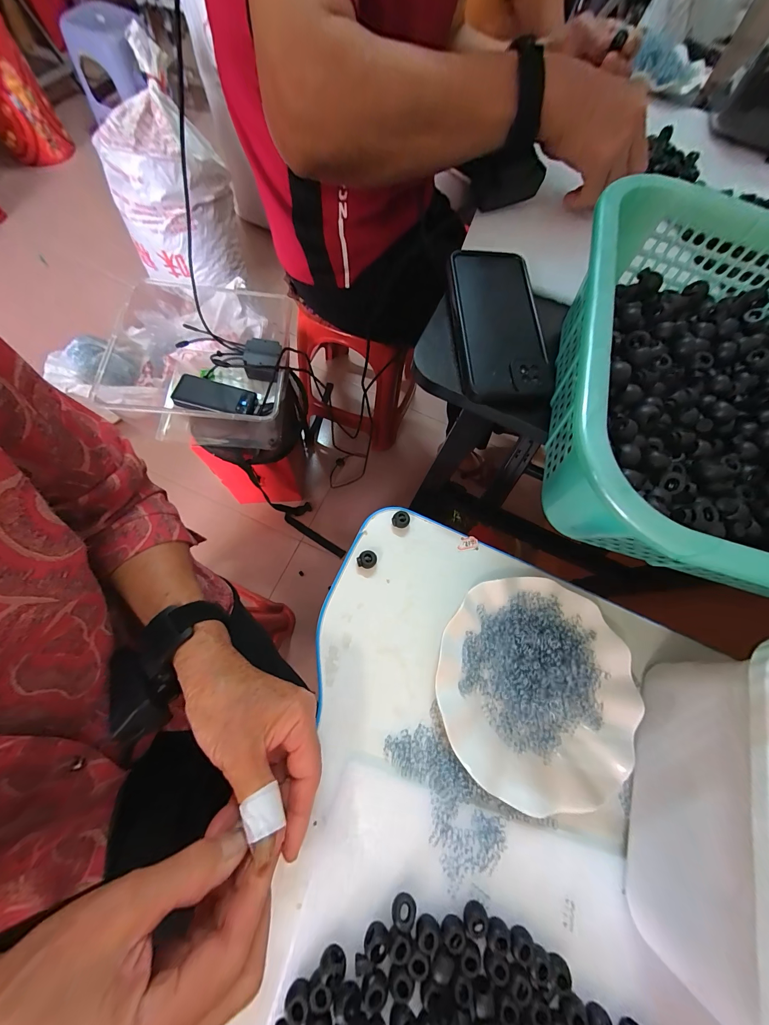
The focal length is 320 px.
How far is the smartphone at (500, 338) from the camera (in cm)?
29.5
